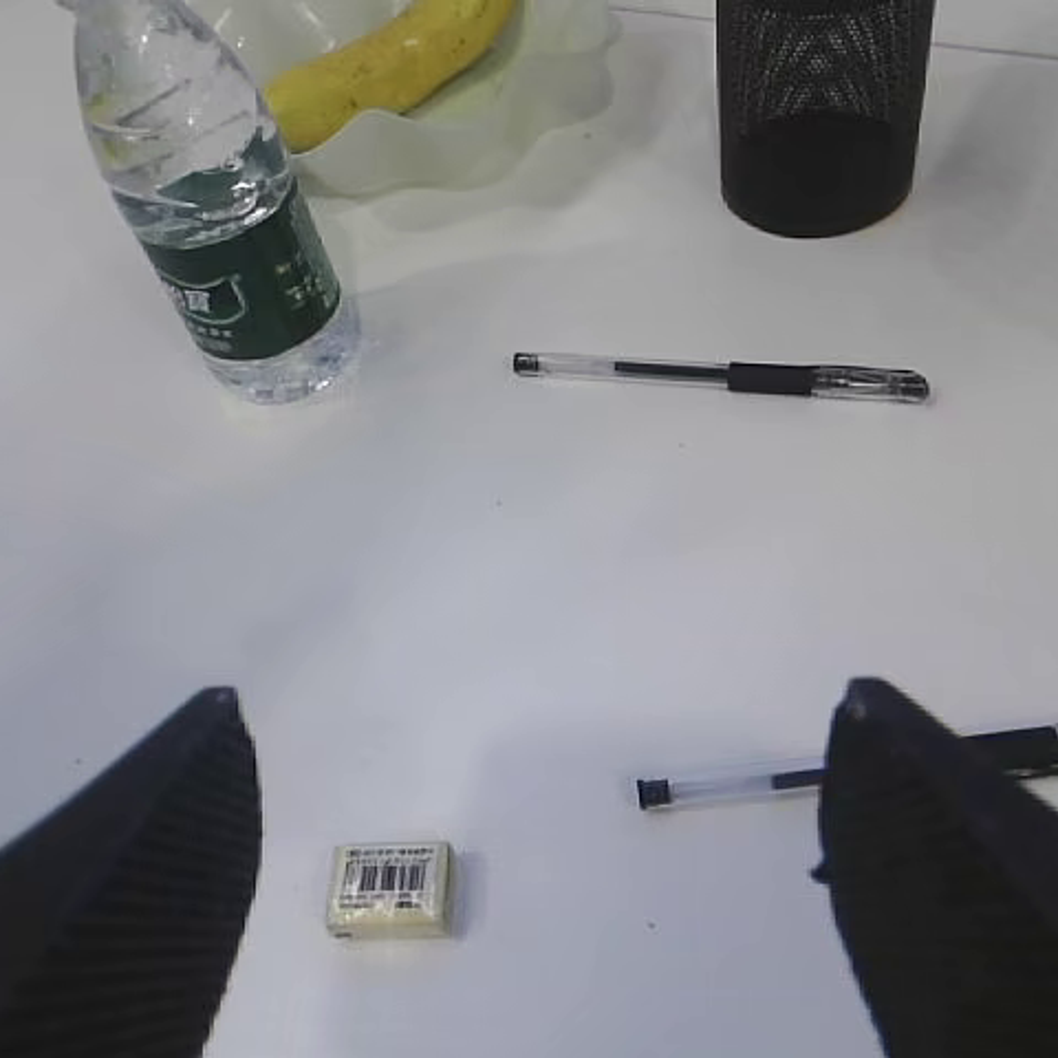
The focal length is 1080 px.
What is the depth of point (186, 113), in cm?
34.8
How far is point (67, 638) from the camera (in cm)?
37.4
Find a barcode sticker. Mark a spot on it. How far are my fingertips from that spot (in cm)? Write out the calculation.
Where the fingertips would meet: at (531, 712), depth ≈ 12.1 cm
Barcode sticker: at (389, 889), depth ≈ 28.7 cm
Forward = object depth − fingertip depth = 28.7 − 12.1 = 16.6 cm
Right of the fingertips ≈ -3.9 cm
Down from the fingertips ≈ 8.1 cm
Straight-line distance = √(forward² + right² + down²) = √(16.6² + (-3.9)² + 8.1²) = 18.9 cm
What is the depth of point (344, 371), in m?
0.437
